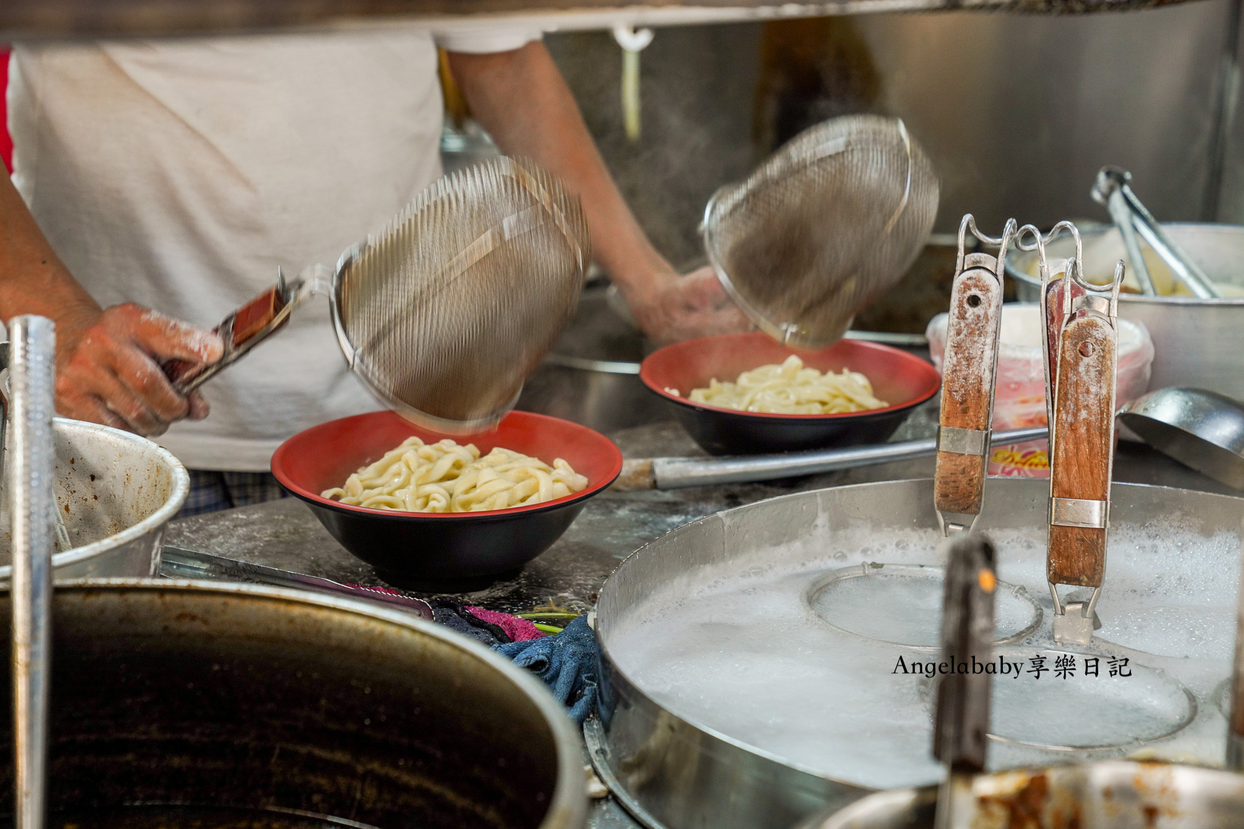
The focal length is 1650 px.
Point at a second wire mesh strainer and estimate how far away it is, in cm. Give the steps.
Location: (823, 228)
Edges: (739, 305), (913, 141)
Apparent size = √((913 - 739)² + (305 - 141)²) = 239 px
Real size ≈ 16.5 cm
Depth = focal length × real size / apparent size = 1650 × 16.5 / 239 = 113.9 cm
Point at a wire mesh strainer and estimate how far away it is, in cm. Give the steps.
Location: (446, 295)
Edges: (180, 388), (587, 235)
Apparent size = √((587 - 180)² + (388 - 235)²) = 435 px
Real size ≈ 24.9 cm
Depth = focal length × real size / apparent size = 1650 × 24.9 / 435 = 94.4 cm
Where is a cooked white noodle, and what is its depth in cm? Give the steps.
Location: (455, 480)
Edges: (321, 492), (585, 477)
Apparent size = √((585 - 321)² + (492 - 477)²) = 264 px
Real size ≈ 16.1 cm
Depth = focal length × real size / apparent size = 1650 × 16.1 / 264 = 100.6 cm
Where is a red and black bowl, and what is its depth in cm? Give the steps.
Location: (429, 531)
Edges: (277, 478), (606, 486)
Apparent size = √((606 - 277)² + (486 - 478)²) = 329 px
Real size ≈ 18.8 cm
Depth = focal length × real size / apparent size = 1650 × 18.8 / 329 = 94.3 cm
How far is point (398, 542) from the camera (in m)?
0.922
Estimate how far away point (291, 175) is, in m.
1.233
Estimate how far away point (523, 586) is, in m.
0.969
